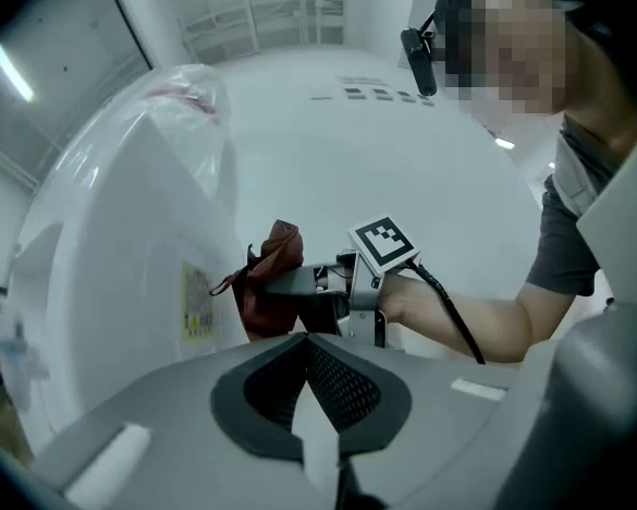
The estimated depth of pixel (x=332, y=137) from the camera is 42.6 cm.
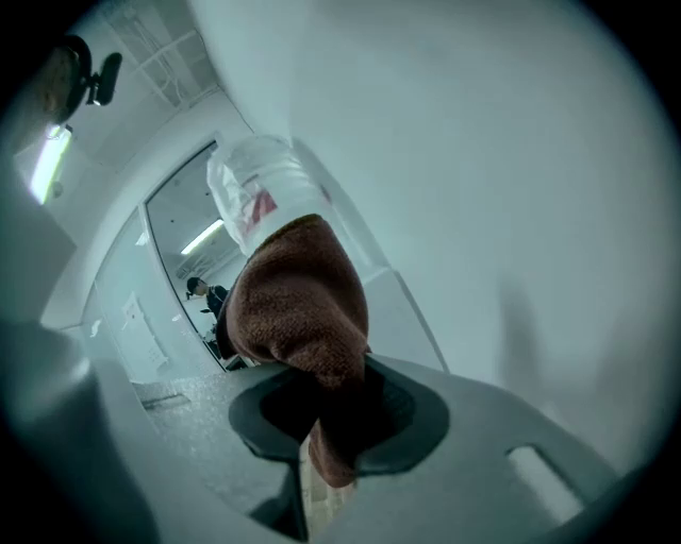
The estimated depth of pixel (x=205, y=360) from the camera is 84.7 cm.
